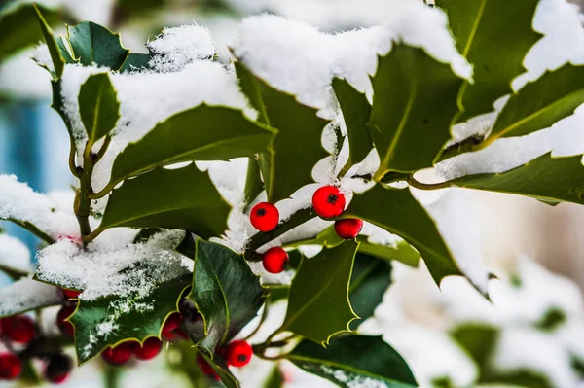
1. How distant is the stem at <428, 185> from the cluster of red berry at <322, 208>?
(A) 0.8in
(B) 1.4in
(B) 1.4in
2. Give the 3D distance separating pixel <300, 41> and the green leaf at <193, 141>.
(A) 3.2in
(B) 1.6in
(B) 1.6in
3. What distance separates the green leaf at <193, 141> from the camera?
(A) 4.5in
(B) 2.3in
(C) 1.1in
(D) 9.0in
(D) 9.0in
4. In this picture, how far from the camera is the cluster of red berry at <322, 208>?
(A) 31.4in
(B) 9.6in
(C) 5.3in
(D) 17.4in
(B) 9.6in
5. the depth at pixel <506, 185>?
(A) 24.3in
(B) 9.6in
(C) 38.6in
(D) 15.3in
(B) 9.6in
